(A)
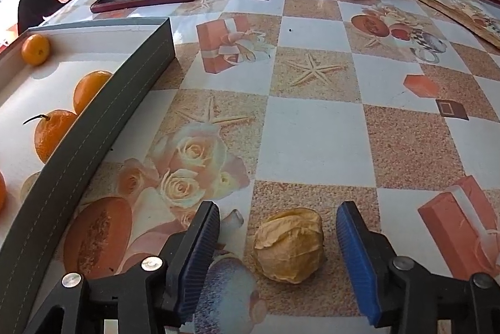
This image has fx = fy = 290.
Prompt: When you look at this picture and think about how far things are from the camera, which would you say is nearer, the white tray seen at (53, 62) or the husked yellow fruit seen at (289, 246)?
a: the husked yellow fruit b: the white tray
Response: a

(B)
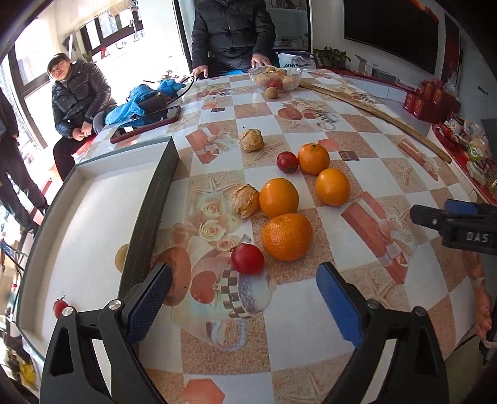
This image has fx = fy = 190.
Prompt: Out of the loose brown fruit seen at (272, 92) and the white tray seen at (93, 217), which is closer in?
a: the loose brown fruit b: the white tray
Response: b

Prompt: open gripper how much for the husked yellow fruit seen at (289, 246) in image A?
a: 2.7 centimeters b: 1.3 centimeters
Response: a

